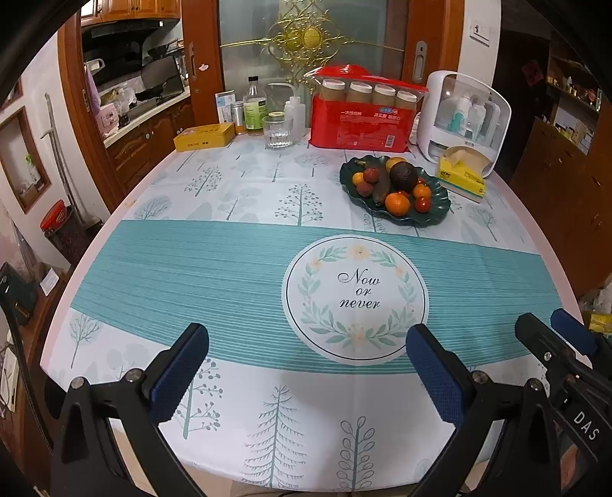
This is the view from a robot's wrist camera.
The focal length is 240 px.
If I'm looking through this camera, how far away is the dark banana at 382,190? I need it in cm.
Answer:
40.7 cm.
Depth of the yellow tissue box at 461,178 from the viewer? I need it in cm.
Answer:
44.9 cm.
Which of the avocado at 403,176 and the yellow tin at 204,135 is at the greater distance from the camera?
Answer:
The yellow tin.
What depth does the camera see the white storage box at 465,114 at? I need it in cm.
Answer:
48.5 cm.
